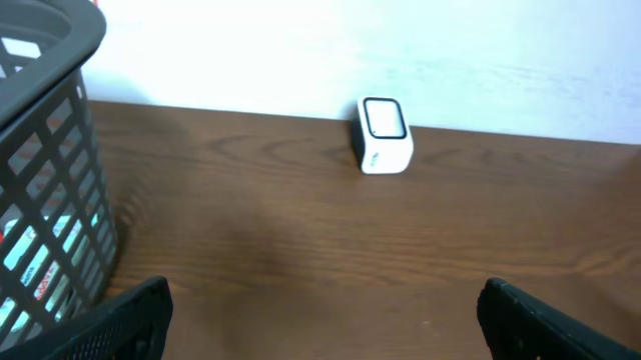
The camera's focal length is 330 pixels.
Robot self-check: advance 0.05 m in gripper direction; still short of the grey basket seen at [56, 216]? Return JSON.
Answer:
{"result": true}
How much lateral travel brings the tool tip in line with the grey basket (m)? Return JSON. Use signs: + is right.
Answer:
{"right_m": -0.181}
